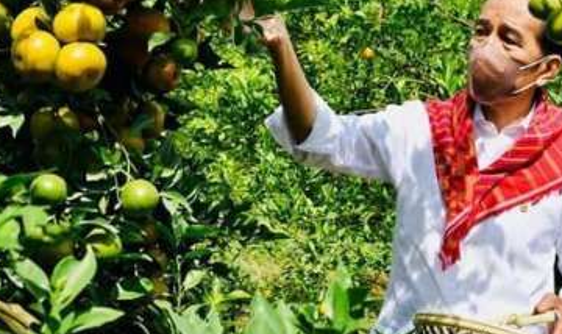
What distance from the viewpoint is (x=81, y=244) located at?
4.73 feet

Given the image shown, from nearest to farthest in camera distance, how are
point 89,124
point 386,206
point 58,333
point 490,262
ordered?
1. point 58,333
2. point 89,124
3. point 490,262
4. point 386,206

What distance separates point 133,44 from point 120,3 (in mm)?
119

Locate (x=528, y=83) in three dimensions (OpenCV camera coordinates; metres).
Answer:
(0.53, -0.18, 2.00)

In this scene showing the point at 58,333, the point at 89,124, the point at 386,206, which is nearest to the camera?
the point at 58,333

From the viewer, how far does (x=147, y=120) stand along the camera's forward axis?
153cm

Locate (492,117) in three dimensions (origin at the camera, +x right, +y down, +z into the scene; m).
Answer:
(0.47, -0.11, 2.09)

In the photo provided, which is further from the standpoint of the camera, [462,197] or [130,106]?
[462,197]

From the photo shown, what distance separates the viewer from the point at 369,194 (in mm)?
3817

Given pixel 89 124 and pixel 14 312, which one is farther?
pixel 89 124

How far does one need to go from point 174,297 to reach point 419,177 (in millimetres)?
638

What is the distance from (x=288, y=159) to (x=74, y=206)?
8.07 ft

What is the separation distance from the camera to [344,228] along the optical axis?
3.67 metres

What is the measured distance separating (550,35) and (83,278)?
654mm

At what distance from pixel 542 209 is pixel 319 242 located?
5.70 feet

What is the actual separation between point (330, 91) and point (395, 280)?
2.27 meters

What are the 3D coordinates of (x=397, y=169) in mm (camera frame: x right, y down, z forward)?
(255, 5, 2072)

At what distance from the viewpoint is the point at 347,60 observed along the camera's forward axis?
4.14m

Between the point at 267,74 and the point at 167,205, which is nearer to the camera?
the point at 167,205

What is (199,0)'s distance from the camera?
1.46 metres

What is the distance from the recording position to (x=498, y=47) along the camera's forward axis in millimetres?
1927

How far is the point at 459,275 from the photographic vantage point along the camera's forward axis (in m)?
1.90

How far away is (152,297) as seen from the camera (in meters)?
1.60
